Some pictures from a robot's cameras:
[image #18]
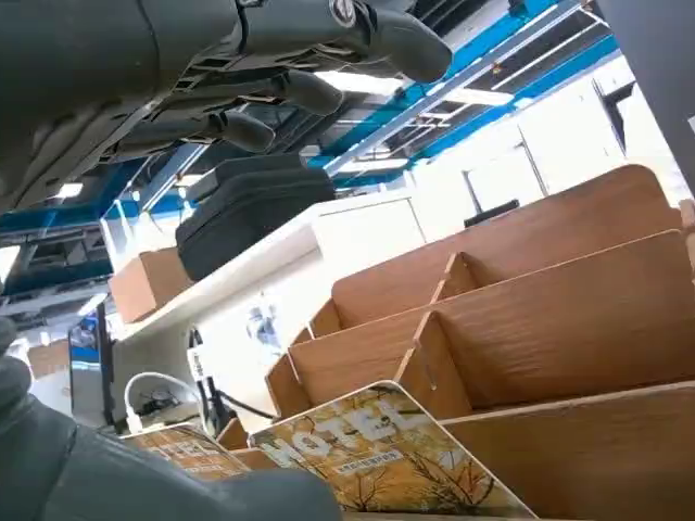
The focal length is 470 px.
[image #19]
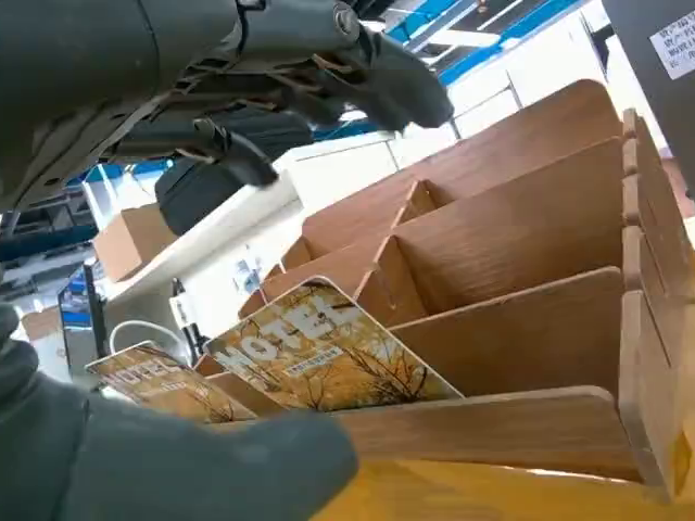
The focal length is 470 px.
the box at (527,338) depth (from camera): 0.134 m.
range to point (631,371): 0.087 m.
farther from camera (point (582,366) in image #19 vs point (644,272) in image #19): Point (582,366) in image #19.
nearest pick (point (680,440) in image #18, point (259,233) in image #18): Point (680,440) in image #18.
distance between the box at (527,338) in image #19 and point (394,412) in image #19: 0.045 m.
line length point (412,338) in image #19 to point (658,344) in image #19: 0.065 m.
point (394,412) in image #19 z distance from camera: 0.118 m.
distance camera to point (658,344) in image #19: 0.103 m.
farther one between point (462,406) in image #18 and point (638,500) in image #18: Point (462,406) in image #18.
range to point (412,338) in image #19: 0.149 m.
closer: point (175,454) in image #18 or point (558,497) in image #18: Point (558,497) in image #18.
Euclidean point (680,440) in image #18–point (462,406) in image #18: 0.101 m.
